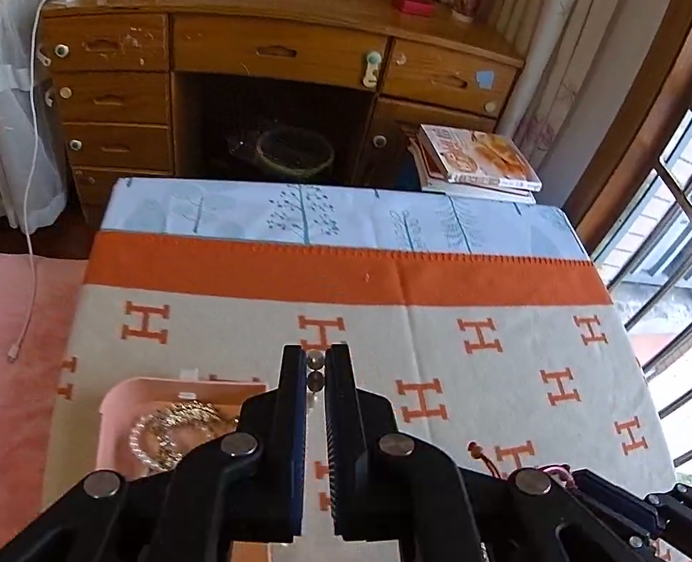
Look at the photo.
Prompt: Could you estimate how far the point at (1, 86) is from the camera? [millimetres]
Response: 746 mm

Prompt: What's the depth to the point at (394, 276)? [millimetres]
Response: 492 mm

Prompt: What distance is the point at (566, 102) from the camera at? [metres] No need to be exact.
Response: 0.94 m

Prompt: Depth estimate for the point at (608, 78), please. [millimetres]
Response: 808 mm

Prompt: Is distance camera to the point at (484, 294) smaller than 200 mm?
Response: no

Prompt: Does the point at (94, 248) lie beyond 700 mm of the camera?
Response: no

